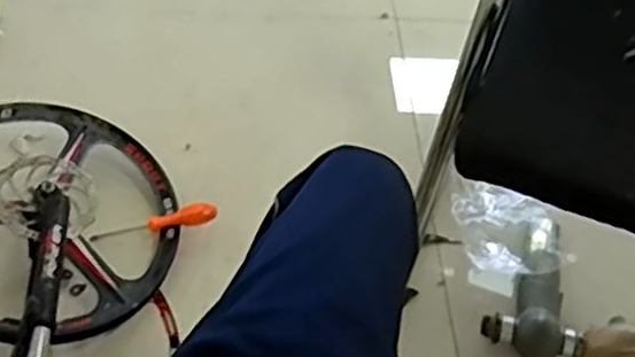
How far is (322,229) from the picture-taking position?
25.45 inches

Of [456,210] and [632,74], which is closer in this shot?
[632,74]

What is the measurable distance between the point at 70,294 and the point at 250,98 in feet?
1.610

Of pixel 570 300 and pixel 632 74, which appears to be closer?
pixel 632 74

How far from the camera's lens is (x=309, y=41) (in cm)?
153.1

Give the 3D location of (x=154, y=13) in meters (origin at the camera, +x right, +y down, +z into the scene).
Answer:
(-0.342, -0.347, 1.603)

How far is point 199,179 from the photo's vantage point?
1328mm

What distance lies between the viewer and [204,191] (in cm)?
130.7

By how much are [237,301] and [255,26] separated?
1.057 metres

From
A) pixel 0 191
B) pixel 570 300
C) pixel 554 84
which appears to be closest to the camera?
pixel 554 84

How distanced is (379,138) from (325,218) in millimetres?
715

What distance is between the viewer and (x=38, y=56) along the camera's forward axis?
150.4cm

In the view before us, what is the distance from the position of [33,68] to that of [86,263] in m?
0.555

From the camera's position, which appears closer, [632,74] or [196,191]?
[632,74]

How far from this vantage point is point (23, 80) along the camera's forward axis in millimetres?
1467

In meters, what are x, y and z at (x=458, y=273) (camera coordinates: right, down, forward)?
(0.214, 0.142, 1.234)

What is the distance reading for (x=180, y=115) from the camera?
1442mm

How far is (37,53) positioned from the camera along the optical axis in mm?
1506

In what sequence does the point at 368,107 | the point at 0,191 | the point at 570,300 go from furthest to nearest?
the point at 368,107 → the point at 570,300 → the point at 0,191

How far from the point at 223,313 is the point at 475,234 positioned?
0.740 metres

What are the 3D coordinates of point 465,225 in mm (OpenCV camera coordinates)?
(233, 71, 1273)

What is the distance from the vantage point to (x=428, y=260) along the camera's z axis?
1.254 m

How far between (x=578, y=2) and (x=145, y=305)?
0.721m
